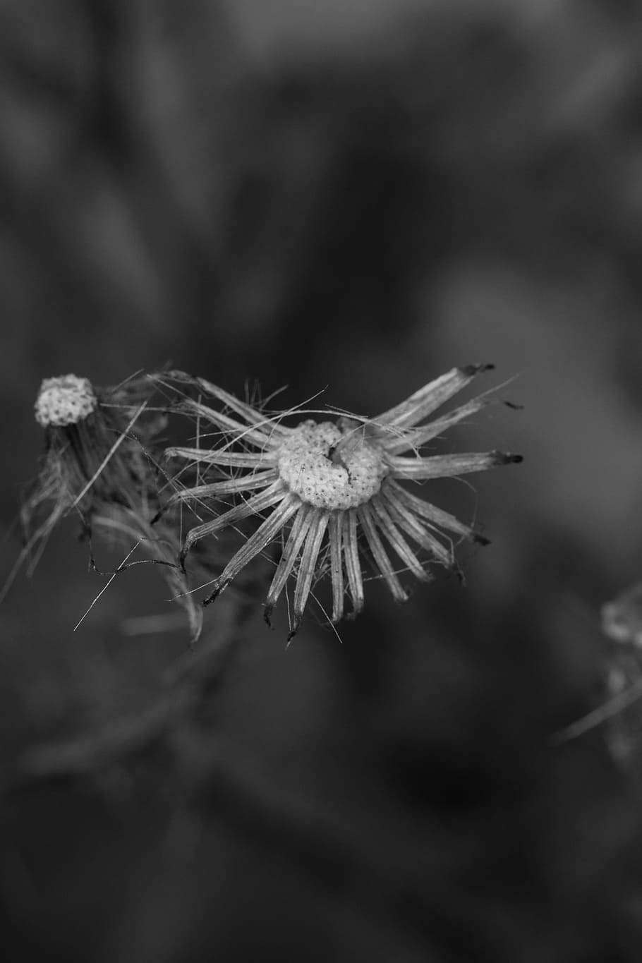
the textured flower center at x=331, y=464 distance from lens:
63 mm
distance between the textured flower center at x=331, y=464 and the dried plant debris at x=325, y=487:
1 mm
the dried plant debris at x=325, y=487 measured length:
16 mm
